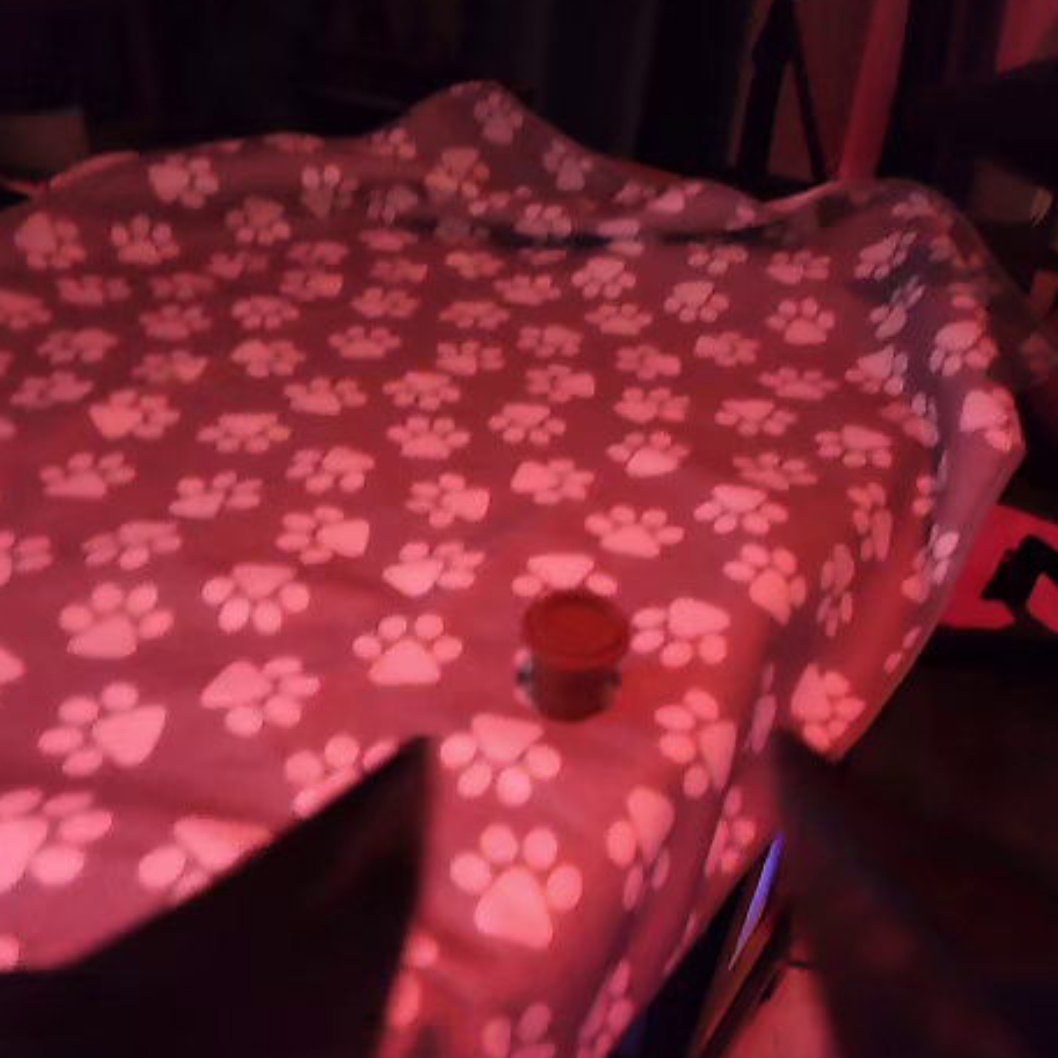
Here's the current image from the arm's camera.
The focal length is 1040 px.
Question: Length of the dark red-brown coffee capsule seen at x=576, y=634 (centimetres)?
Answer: approx. 3.7 centimetres

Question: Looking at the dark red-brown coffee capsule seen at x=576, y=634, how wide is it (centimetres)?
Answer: approx. 2.4 centimetres

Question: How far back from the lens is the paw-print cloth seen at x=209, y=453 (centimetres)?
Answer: approx. 39.9 centimetres

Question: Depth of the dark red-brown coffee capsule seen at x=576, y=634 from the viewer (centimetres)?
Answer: approx. 28.7 centimetres

